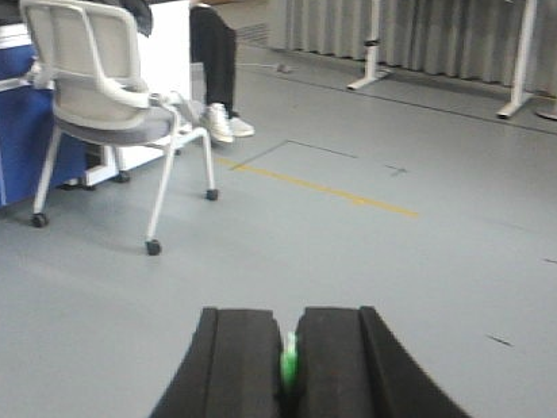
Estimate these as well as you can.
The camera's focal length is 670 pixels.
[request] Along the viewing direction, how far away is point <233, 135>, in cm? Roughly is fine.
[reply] approx. 348 cm
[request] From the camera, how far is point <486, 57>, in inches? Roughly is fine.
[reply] approx. 182 in
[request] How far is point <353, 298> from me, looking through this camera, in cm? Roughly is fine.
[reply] approx. 212 cm
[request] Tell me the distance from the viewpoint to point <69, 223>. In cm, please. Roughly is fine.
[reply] approx. 251 cm
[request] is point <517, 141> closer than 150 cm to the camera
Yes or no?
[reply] no
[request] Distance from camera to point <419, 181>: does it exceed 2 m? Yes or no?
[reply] yes
